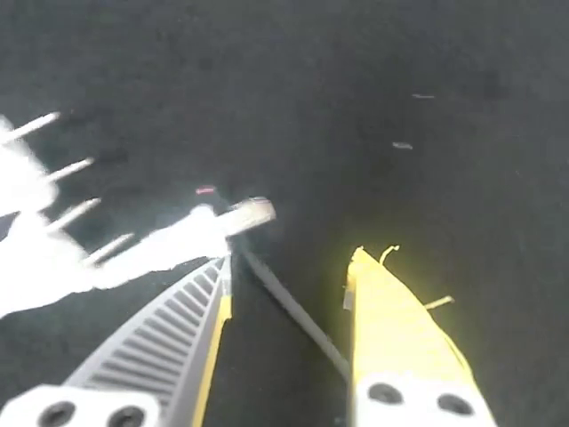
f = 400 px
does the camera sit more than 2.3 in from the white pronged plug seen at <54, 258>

Yes.

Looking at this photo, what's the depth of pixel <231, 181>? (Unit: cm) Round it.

14

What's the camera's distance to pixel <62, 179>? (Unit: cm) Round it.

12

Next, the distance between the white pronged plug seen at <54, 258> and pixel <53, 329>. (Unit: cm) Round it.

2

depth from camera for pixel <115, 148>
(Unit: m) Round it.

0.12

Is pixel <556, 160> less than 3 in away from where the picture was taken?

No.

